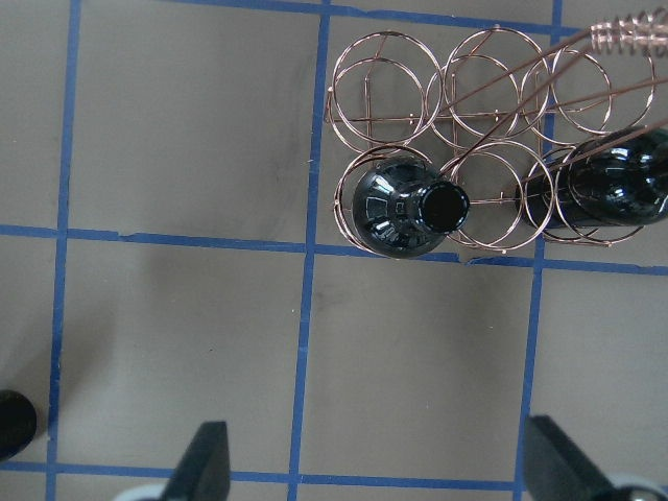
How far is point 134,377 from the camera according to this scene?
1.590 feet

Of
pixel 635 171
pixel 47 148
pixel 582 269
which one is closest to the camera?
pixel 635 171

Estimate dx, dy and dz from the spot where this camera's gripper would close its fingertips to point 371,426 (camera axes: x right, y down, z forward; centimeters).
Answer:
(2.1, 12.5, 34.0)

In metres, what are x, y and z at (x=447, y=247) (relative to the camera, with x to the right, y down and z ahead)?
(0.109, 0.001, 0.493)

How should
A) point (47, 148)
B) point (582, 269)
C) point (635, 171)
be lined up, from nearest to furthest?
point (635, 171) → point (47, 148) → point (582, 269)

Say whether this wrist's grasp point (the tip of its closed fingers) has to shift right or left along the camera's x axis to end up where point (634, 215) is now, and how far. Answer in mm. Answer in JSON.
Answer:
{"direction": "right", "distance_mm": 196}

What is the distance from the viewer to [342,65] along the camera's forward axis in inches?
18.98

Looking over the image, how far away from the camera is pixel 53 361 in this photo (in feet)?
1.57

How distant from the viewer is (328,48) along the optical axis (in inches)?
18.92

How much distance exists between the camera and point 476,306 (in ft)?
1.64

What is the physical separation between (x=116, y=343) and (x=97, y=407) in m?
0.07

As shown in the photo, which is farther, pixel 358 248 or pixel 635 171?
pixel 358 248

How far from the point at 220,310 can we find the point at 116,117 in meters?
0.22

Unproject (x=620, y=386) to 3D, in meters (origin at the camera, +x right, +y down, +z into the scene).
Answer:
(0.298, 0.148, 0.511)

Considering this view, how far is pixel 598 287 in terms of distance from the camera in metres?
0.50

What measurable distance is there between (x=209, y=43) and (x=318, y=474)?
449 millimetres

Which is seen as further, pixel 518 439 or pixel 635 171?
pixel 518 439

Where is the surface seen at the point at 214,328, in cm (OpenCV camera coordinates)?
(-12.7, 8.2, 48.6)

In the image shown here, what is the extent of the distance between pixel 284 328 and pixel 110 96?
28.6 cm

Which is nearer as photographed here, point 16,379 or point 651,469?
point 16,379

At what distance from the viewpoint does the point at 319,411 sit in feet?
1.63

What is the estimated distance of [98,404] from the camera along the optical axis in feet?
1.59

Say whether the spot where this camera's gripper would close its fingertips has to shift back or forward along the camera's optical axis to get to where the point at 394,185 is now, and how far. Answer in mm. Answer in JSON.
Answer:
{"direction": "forward", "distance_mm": 155}

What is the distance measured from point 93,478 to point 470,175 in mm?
492

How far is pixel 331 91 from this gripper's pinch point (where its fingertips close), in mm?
281

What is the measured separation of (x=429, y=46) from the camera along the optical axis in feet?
1.60

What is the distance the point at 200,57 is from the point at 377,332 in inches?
12.82
